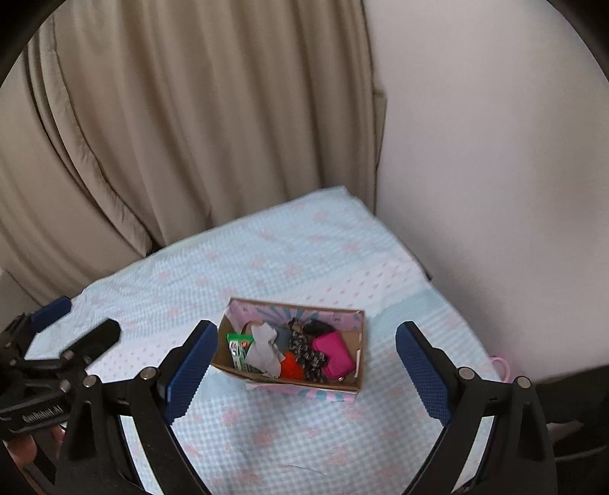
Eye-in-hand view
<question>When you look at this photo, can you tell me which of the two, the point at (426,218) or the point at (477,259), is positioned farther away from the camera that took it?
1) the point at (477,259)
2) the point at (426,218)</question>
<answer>2</answer>
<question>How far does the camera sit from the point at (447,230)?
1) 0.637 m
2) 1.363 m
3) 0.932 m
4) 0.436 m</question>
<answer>1</answer>
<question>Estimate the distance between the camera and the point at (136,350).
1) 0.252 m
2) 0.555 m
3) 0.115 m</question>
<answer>2</answer>
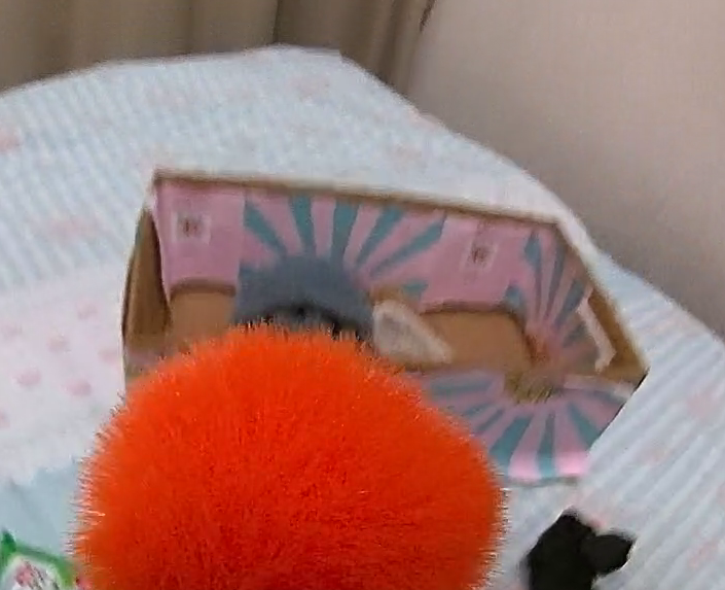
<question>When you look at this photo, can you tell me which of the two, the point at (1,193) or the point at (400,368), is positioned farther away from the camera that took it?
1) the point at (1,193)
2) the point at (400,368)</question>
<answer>1</answer>
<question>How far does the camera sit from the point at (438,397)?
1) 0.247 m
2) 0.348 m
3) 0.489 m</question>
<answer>2</answer>
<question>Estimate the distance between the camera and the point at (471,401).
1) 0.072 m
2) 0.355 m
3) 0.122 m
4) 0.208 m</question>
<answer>2</answer>
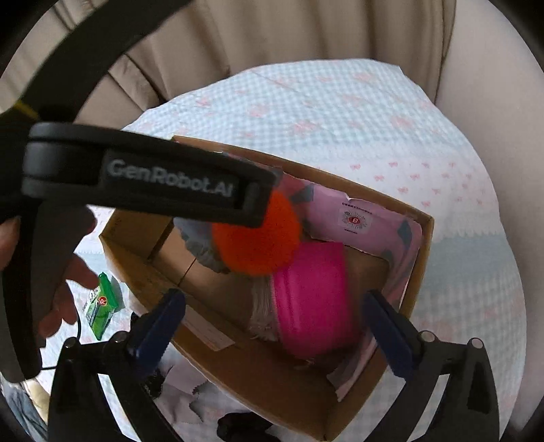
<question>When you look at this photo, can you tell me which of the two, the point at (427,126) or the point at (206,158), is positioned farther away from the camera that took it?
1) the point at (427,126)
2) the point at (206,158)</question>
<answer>1</answer>
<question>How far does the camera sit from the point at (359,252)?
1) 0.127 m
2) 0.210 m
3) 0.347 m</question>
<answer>2</answer>
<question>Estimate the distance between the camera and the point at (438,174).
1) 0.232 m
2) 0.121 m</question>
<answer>1</answer>
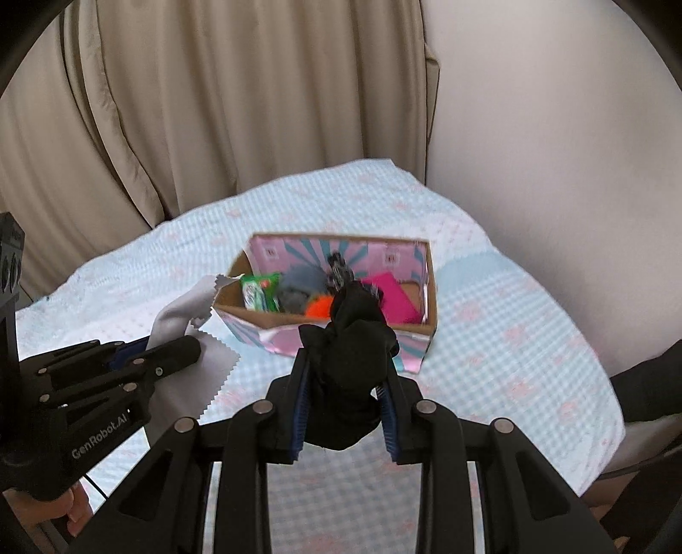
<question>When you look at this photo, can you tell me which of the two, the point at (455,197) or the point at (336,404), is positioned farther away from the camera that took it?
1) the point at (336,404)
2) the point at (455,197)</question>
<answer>2</answer>
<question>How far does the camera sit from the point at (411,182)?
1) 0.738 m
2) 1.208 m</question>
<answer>1</answer>
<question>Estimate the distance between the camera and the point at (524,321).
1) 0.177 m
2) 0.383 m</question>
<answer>2</answer>
